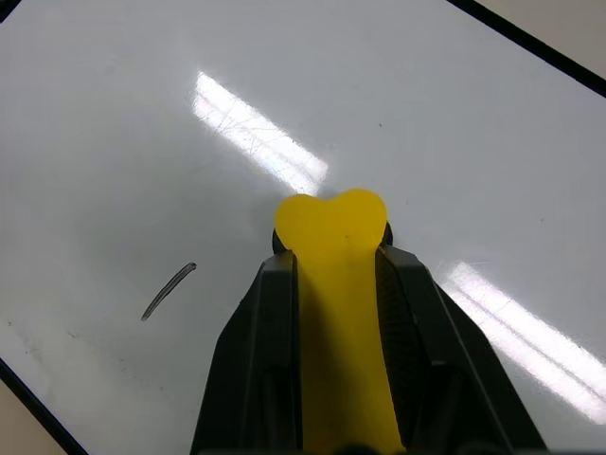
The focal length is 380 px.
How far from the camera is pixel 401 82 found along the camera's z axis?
0.438ft

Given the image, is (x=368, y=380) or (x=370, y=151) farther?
(x=370, y=151)

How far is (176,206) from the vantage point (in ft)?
0.437

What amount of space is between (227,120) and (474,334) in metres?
0.106

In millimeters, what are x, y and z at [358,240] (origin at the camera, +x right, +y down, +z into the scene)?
(16, 3, 98)

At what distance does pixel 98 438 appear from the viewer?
0.125 m

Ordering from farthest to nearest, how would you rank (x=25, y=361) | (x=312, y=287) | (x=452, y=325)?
(x=25, y=361), (x=312, y=287), (x=452, y=325)

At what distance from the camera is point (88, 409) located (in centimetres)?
12.7

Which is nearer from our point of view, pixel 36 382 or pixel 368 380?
pixel 368 380

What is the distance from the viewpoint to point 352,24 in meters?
0.137

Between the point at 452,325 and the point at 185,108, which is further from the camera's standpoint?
the point at 185,108

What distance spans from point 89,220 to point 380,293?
10.7 cm

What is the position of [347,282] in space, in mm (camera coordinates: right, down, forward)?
(12, 14, 95)

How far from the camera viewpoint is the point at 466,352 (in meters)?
0.063

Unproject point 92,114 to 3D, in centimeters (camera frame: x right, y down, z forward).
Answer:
(-7.7, -4.2, 13.9)

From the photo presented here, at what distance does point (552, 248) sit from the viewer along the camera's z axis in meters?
0.122

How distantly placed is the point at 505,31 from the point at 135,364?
17.5 cm

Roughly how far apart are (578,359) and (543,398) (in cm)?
1.6

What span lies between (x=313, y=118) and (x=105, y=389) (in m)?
0.119

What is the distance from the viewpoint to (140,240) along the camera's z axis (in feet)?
0.436

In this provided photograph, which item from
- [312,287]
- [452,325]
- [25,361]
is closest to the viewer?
[452,325]

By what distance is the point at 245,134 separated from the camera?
135 mm

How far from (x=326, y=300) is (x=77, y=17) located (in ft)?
0.465
